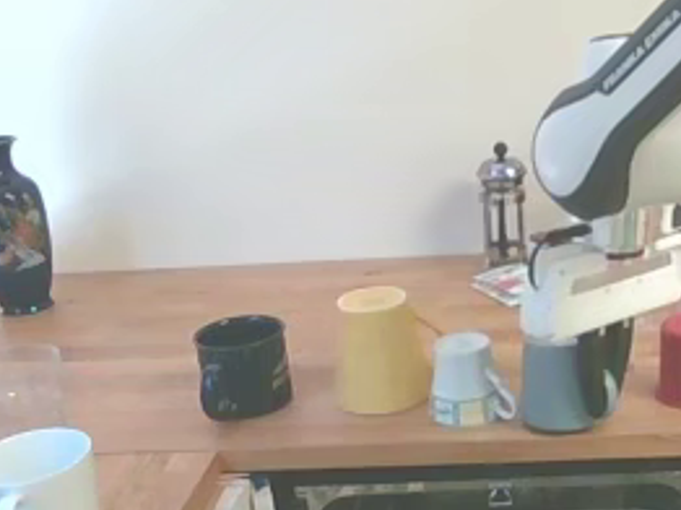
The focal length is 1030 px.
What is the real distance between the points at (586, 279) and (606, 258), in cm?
2.8
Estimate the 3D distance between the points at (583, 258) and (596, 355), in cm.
10.8
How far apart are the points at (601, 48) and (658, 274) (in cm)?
22.7
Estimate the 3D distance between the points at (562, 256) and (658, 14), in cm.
25.1
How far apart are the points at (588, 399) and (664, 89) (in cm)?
38.2
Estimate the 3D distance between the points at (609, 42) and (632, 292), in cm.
22.9
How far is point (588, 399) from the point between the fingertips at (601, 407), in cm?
1.7
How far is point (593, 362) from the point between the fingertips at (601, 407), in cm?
5.7
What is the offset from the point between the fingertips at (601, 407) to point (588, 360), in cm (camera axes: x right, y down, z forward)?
-1.6, -4.6, -3.1
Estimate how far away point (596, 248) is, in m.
0.917
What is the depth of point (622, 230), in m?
0.902
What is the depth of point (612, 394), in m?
1.003
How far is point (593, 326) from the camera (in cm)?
95.5
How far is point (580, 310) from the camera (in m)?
0.923
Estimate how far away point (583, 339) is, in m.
0.976
